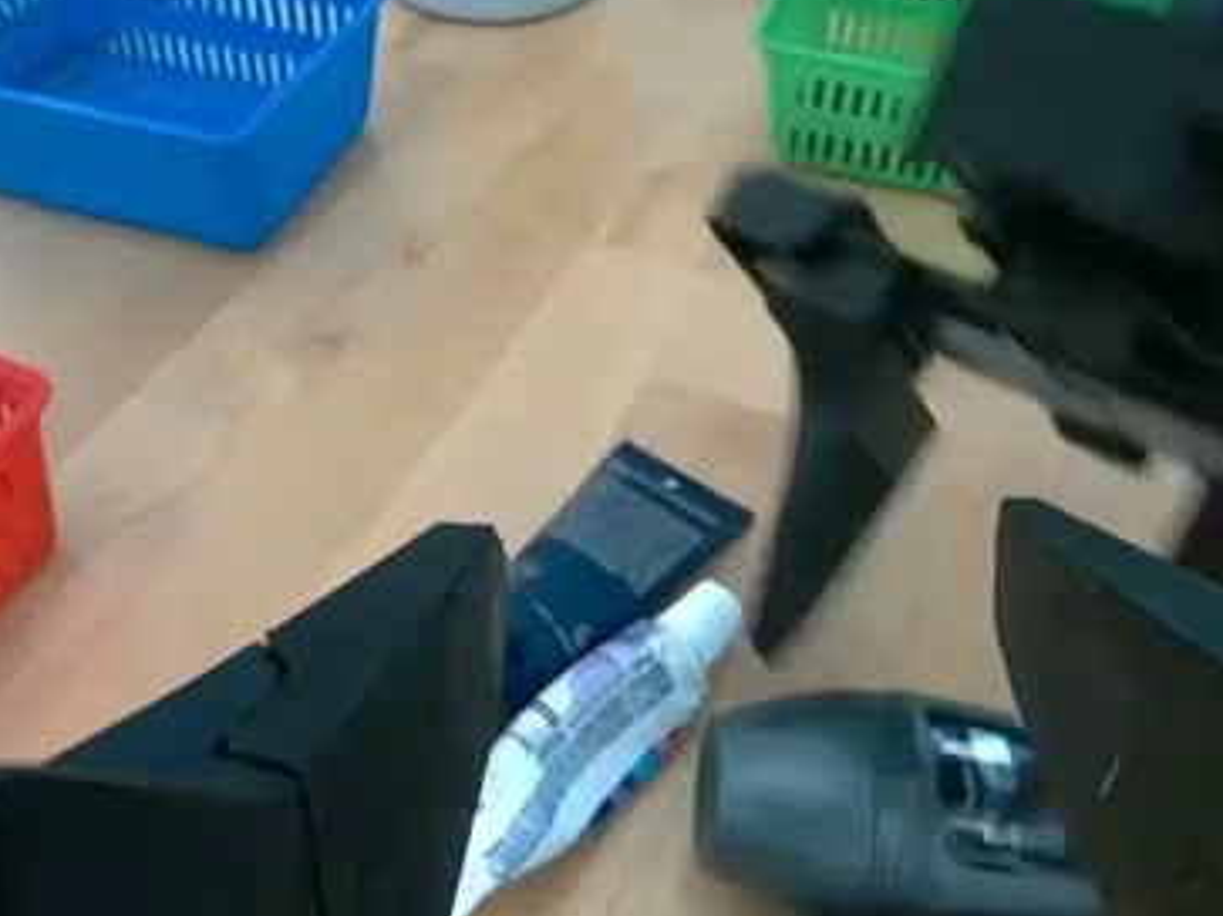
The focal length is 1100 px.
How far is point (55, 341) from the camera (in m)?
0.348
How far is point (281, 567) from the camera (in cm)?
29.1
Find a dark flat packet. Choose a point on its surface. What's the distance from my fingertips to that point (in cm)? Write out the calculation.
Where the fingertips would meet: pixel (743, 539), depth ≈ 11.0 cm
Dark flat packet: pixel (618, 540), depth ≈ 28.4 cm
Forward = object depth - fingertip depth = 28.4 - 11.0 = 17.4 cm
Right of the fingertips ≈ -1.6 cm
Down from the fingertips ≈ 3.1 cm
Distance = √(forward² + right² + down²) = √(17.4² + (-1.6)² + 3.1²) = 17.7 cm
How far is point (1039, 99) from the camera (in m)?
0.165
